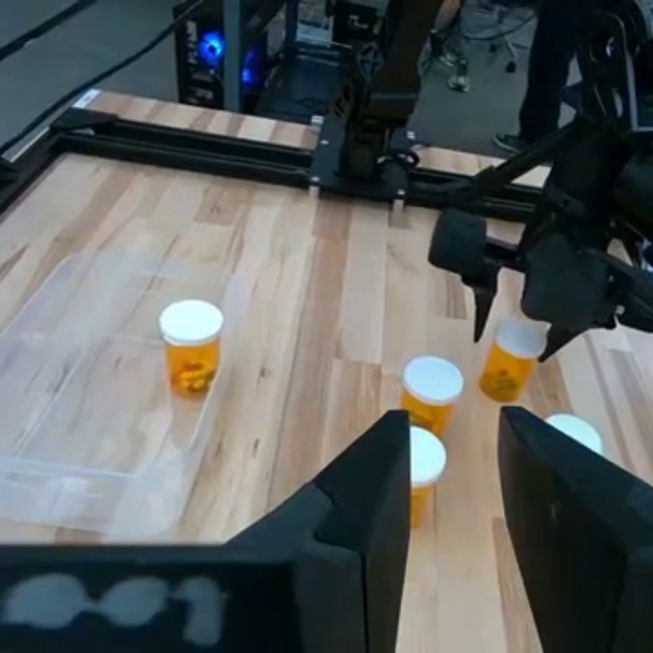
> You're trying to reach the pill bottle near (191, 320). Move left or right?
left
> Along the gripper's forward direction, how far do the fingertips have left to the pill bottle near (191, 320) (inches)? Number only.
12.5
